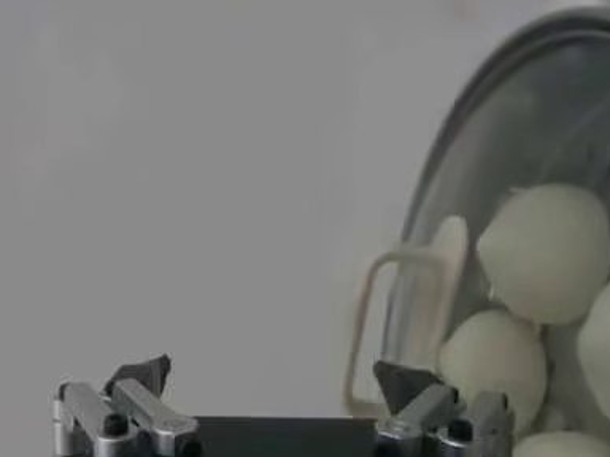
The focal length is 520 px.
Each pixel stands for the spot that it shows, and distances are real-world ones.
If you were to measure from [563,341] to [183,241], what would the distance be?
1.210 ft

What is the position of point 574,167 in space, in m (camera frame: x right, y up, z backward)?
(0.150, 0.034, -0.310)

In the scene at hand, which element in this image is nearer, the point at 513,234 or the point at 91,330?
the point at 513,234

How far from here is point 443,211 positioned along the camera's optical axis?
1.160 ft

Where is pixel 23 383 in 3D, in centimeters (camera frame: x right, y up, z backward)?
(-30.7, -16.8, -53.5)

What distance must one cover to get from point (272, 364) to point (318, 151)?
23.3 centimetres

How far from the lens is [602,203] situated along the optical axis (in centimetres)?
29.4

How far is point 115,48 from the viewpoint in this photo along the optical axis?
21.21 inches

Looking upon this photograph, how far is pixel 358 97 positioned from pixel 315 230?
0.149 m

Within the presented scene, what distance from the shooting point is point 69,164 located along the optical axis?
1.759ft

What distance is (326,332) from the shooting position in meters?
0.568

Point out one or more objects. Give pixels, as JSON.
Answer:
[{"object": "looped handle", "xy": [402, 327]}]

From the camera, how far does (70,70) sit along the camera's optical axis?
535mm

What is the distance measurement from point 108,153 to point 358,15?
0.999ft

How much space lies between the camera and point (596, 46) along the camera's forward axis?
250 millimetres

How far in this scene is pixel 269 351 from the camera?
1.842 feet
